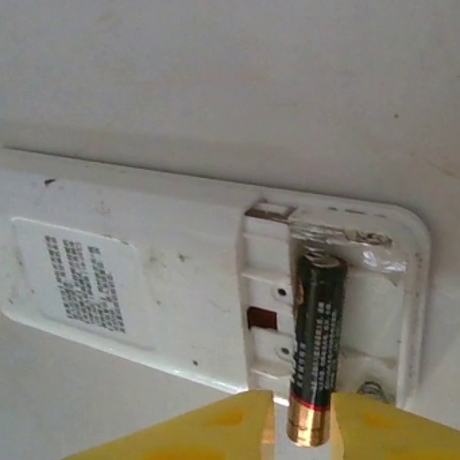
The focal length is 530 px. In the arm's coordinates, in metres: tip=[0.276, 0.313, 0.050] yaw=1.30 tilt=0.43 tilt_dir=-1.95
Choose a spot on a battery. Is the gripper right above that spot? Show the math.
Battery: at (314, 333)
Where the gripper would land: (346, 347)
Offset right in the picture ≈ -0.005 m
Offset up in the picture ≈ 0.004 m
Picture right, in the arm's axes = (cos(yaw), sin(yaw)) = (cos(1.30), sin(1.30)) = (0.267, 0.964)
Picture up, in the arm's axes = (-sin(yaw), cos(yaw)) = (-0.964, 0.267)
Move = offset right * picture right + offset up * picture up = -0.005 * (0.267, 0.964) + 0.004 * (-0.964, 0.267) = (-0.005, -0.004) m
New position = tip + move = (0.276, 0.313) + (-0.005, -0.004) = (0.271, 0.309) m
Length of the move = sqrt((-0.005)^2 + (-0.004)^2) = 0.006 m
Lined up (within 0.02 m)? 0.006 < 0.02, so yes
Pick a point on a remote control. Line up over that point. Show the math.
Remote control: at (177, 282)
Where the gripper would land: (346, 347)
Offset right in the picture ≈ -0.038 m
Offset up in the picture ≈ 0.009 m
Picture right, in the arm's axes = (cos(yaw), sin(yaw)) = (cos(1.30), sin(1.30)) = (0.267, 0.964)
Picture up, in the arm's axes = (-sin(yaw), cos(yaw)) = (-0.964, 0.267)
Move = offset right * picture right + offset up * picture up = -0.038 * (0.267, 0.964) + 0.009 * (-0.964, 0.267) = (-0.019, -0.034) m
New position = tip + move = (0.276, 0.313) + (-0.019, -0.034) = (0.257, 0.279) m
Length of the move = sqrt((-0.019)^2 + (-0.034)^2) = 0.039 m
Already lined up (within 0.02 m)? 0.039 >= 0.02, so no
